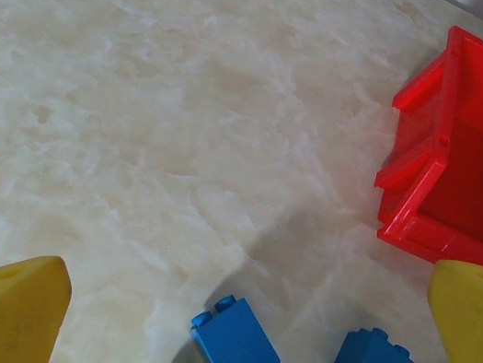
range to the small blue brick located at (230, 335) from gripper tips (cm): 12.1
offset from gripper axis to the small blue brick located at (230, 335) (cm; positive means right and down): [-1.0, 10.5]
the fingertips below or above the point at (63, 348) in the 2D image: above
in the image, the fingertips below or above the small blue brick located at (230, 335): above
